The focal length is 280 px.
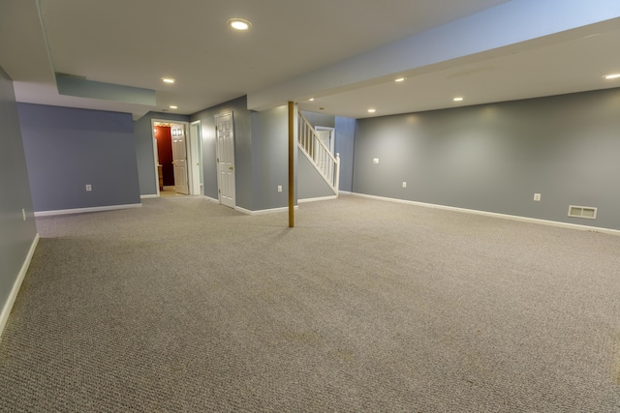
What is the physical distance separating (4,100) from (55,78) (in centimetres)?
105

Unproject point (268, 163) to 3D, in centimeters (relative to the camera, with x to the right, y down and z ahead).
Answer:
(-81, -84, 558)

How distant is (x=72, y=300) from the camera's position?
225cm

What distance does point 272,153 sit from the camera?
18.4 ft

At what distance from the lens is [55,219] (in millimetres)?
5027

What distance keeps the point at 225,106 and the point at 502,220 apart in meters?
5.97

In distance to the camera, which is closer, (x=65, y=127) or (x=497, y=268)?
(x=497, y=268)

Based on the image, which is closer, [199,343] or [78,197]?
[199,343]

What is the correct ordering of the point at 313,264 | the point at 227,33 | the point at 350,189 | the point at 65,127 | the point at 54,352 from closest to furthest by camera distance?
the point at 54,352
the point at 227,33
the point at 313,264
the point at 65,127
the point at 350,189

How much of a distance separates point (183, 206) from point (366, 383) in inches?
232

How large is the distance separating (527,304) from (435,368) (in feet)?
4.20

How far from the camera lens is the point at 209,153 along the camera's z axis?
6.91m

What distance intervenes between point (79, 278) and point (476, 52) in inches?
158

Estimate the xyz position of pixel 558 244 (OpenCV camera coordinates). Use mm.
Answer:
(3437, 523, 3904)

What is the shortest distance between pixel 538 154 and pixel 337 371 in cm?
552

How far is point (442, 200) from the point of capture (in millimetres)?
6406

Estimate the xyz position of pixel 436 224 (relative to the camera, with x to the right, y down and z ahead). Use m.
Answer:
(2.20, 0.32, 4.90)

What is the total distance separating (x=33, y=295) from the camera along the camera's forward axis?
2.32 m

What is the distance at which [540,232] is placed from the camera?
4.48 metres

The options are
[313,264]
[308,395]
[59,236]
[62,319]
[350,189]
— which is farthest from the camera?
[350,189]

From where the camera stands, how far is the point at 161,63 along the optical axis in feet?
11.1

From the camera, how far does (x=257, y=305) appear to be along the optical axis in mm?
2232

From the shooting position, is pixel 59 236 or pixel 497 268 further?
pixel 59 236
